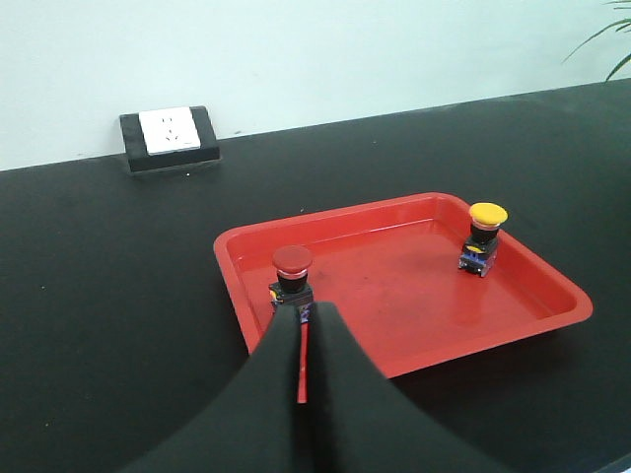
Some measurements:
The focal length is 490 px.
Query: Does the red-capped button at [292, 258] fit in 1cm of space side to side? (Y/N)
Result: N
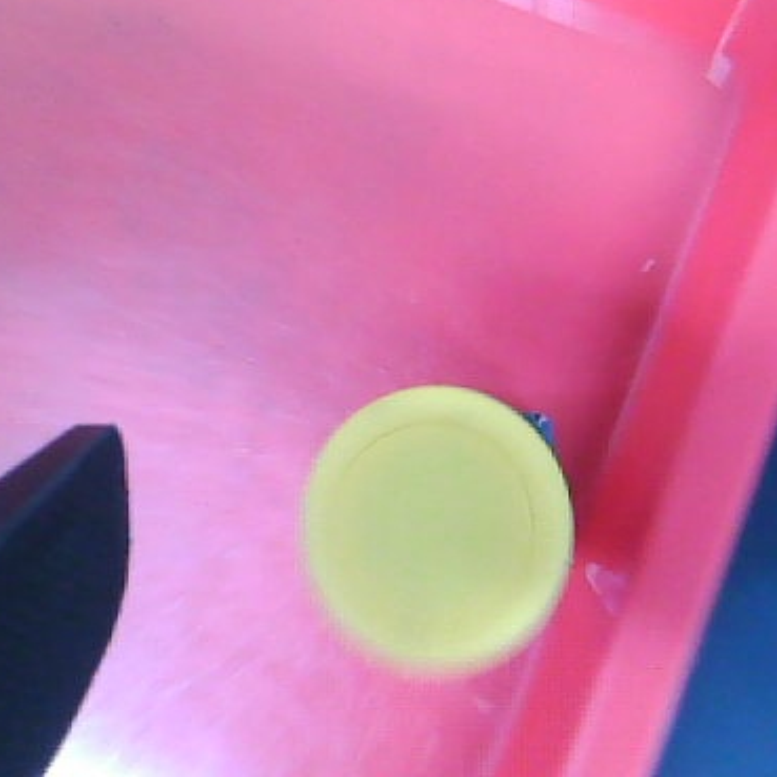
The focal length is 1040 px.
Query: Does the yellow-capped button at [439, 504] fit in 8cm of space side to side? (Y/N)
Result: Y
